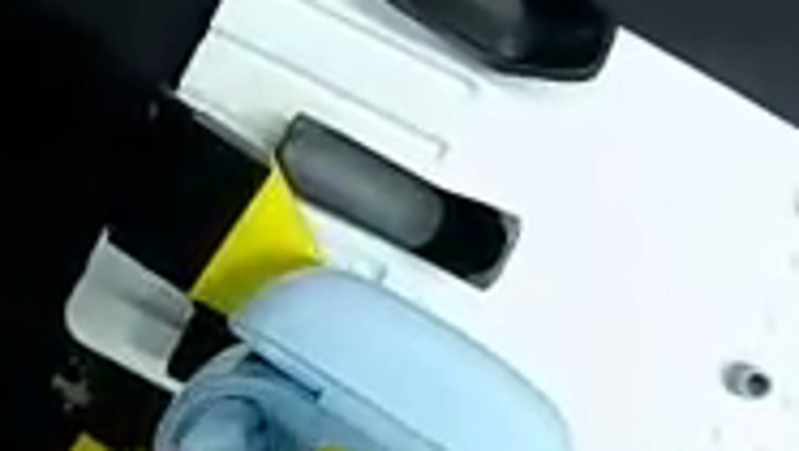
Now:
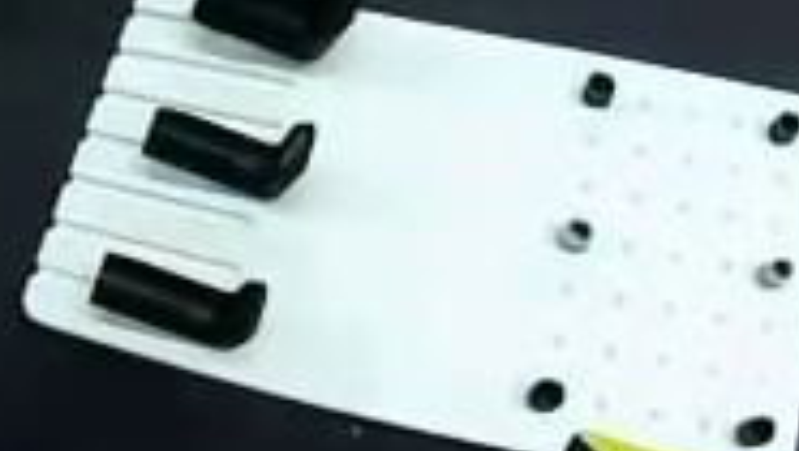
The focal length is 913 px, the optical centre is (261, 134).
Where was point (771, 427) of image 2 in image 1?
out of view
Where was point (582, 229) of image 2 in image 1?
[757, 377]
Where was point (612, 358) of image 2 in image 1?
out of view
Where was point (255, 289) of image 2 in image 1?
hidden
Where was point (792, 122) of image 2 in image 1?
out of view
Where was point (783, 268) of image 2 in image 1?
out of view
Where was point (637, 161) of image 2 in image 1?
out of view
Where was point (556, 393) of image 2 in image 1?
out of view
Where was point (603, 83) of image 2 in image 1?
out of view
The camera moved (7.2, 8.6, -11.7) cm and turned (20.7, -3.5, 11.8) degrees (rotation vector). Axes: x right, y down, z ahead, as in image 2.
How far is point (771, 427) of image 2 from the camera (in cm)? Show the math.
In image 1: out of view, so can't triangulate
Depth by eye ≈ 27.7 cm
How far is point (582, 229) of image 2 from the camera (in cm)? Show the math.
In image 1: (757, 377)
Lens distortion: too large to triangulate
Depth by eye ≈ 31.6 cm
